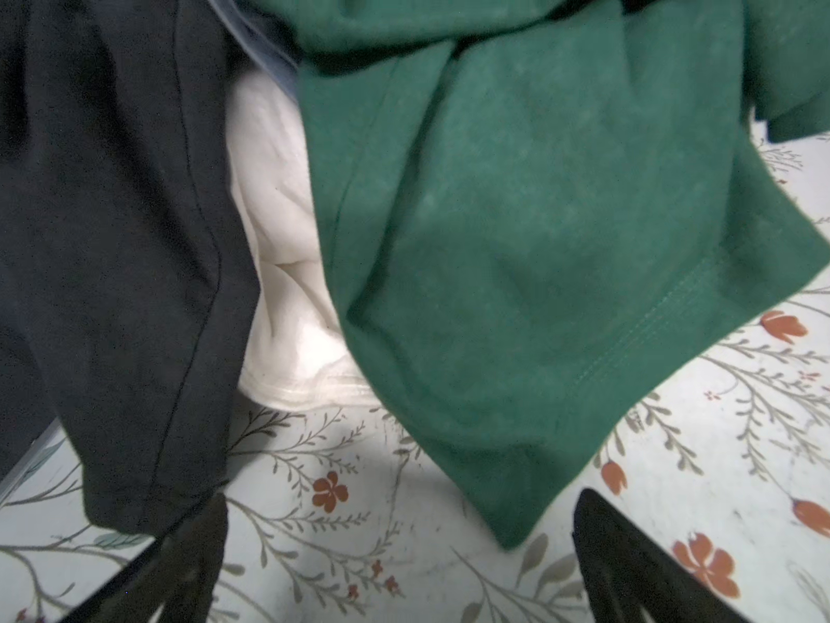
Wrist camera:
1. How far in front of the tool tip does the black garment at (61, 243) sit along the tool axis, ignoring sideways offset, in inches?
1.6 inches.
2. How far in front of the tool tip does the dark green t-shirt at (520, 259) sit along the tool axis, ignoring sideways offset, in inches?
1.1 inches.
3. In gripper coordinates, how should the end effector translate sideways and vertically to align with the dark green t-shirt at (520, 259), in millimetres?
Go 33 millimetres to the right and 58 millimetres up.
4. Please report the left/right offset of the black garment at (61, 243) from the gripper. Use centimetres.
Just about 9.9 centimetres to the left.
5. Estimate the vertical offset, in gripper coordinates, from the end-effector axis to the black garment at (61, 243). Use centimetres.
For the arm to point straight at the black garment at (61, 243), its up/down shift in the gripper's own frame is 5.8 centimetres up.
